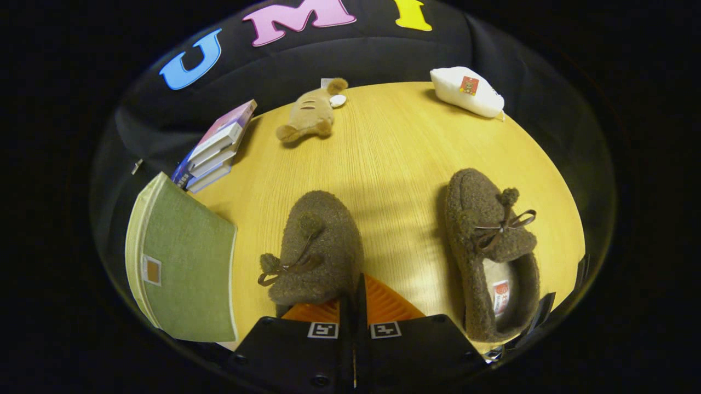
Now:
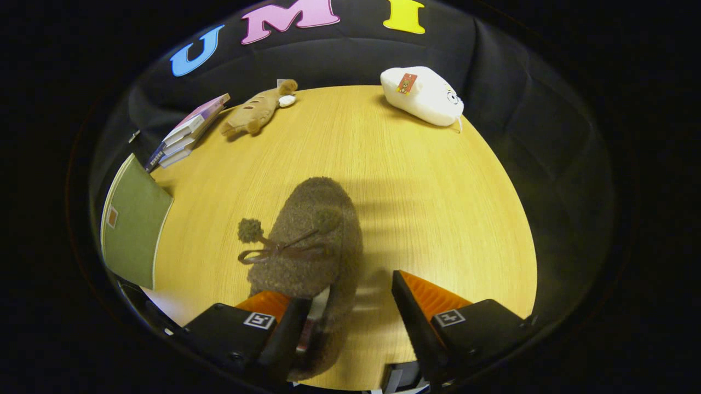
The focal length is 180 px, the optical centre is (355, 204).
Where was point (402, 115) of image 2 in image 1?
[457, 109]
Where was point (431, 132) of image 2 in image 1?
[484, 123]
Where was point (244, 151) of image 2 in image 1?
[324, 155]
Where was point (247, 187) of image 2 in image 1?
[361, 190]
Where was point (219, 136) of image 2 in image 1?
[271, 145]
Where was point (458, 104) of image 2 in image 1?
[501, 99]
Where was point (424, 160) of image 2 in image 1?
[499, 149]
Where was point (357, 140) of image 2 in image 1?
[444, 135]
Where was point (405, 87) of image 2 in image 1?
[469, 88]
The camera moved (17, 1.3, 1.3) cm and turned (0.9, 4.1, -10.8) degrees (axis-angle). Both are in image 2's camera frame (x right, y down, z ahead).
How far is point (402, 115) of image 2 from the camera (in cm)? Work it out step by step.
Match in image 1: (457, 109)
Lens distortion: too large to triangulate
Estimated depth: about 33.8 cm
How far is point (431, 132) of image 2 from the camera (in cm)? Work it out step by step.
Match in image 1: (484, 123)
Lens distortion: too large to triangulate
Estimated depth: about 30.0 cm
